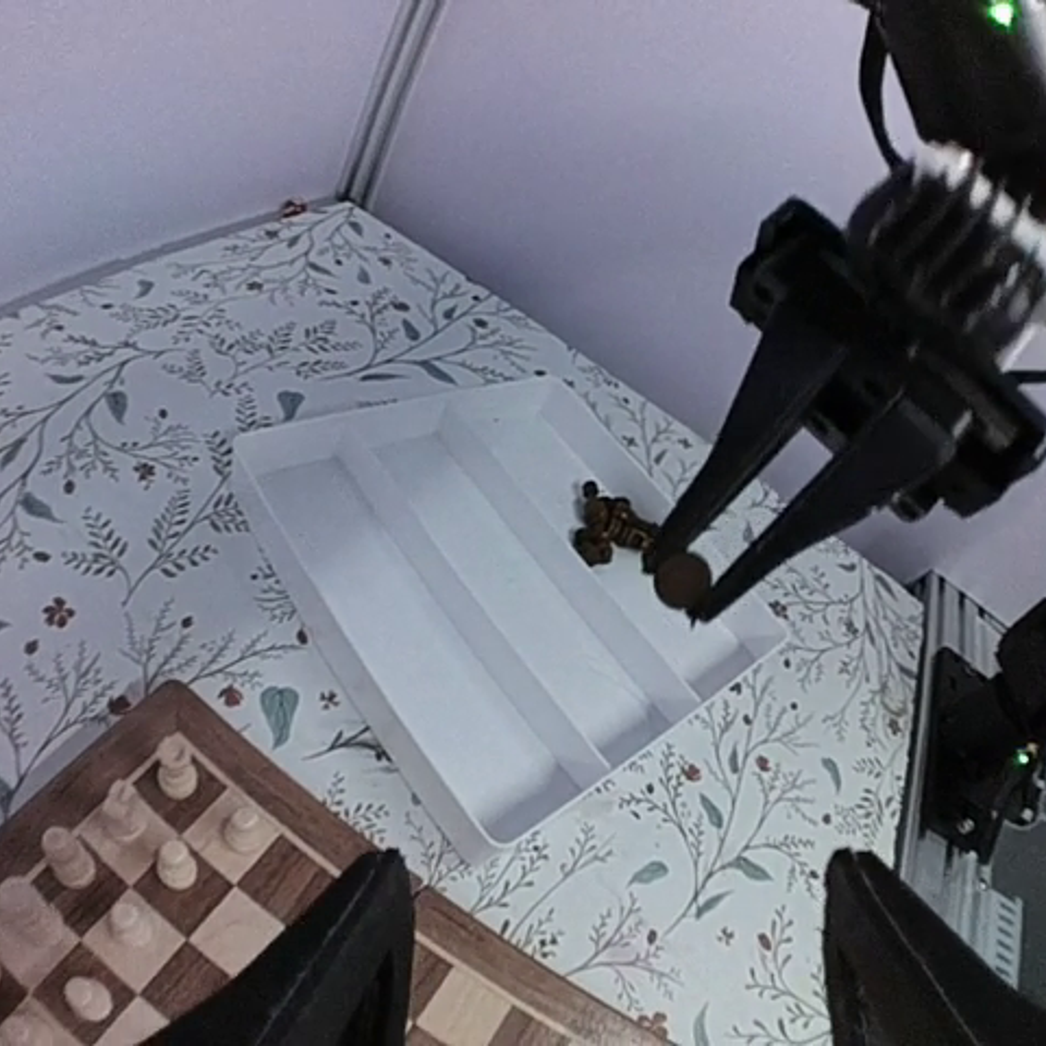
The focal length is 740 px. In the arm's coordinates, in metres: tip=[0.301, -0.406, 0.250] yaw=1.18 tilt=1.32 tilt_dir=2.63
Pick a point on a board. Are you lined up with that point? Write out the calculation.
Board: at (482, 992)
Where the gripper would land, going straight down: (350, 1040)
Error right in the picture ≈ 0.046 m
Error up in the picture ≈ 0.027 m
Picture right, in the arm's axes = (cos(yaw), sin(yaw)) = (cos(1.18), sin(1.18)) = (0.381, 0.925)
Picture up, in the arm's axes = (-sin(yaw), cos(yaw)) = (-0.925, 0.381)
Move = error right · picture right + error up · picture up = 0.046 · (0.381, 0.925) + 0.027 · (-0.925, 0.381) = (-0.007, 0.053) m
Target = tip + move = (0.301, -0.406) + (-0.007, 0.053) = (0.294, -0.353) m
Distance to move = √((-0.007)² + 0.053²) = 0.053 m
Lined up (within 0.02 m)? 0.053 ≥ 0.02, so no
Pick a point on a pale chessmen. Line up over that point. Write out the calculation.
Pale chessmen: at (177, 774)
Where the gripper would land, going straight down: (350, 1040)
Error right in the picture ≈ -0.093 m
Error up in the picture ≈ 0.078 m
Picture right, in the arm's axes = (cos(yaw), sin(yaw)) = (cos(1.18), sin(1.18)) = (0.381, 0.925)
Picture up, in the arm's axes = (-sin(yaw), cos(yaw)) = (-0.925, 0.381)
Move = error right · picture right + error up · picture up = -0.093 · (0.381, 0.925) + 0.078 · (-0.925, 0.381) = (-0.108, -0.056) m
Target = tip + move = (0.301, -0.406) + (-0.108, -0.056) = (0.193, -0.462) m
Distance to move = √((-0.108)² + (-0.056)²) = 0.122 m
Already lined up (within 0.02 m)? 0.122 ≥ 0.02, so no
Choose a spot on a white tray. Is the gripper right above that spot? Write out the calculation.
White tray: at (513, 670)
Where the gripper would land, going straight down: (350, 1040)
Error right in the picture ≈ 0.046 m
Error up in the picture ≈ 0.196 m
Picture right, in the arm's axes = (cos(yaw), sin(yaw)) = (cos(1.18), sin(1.18)) = (0.381, 0.925)
Picture up, in the arm's axes = (-sin(yaw), cos(yaw)) = (-0.925, 0.381)
Move = error right · picture right + error up · picture up = 0.046 · (0.381, 0.925) + 0.196 · (-0.925, 0.381) = (-0.164, 0.117) m
Target = tip + move = (0.301, -0.406) + (-0.164, 0.117) = (0.137, -0.289) m
Distance to move = √((-0.164)² + 0.117²) = 0.201 m
Lined up (within 0.02 m)? 0.201 ≥ 0.02, so no
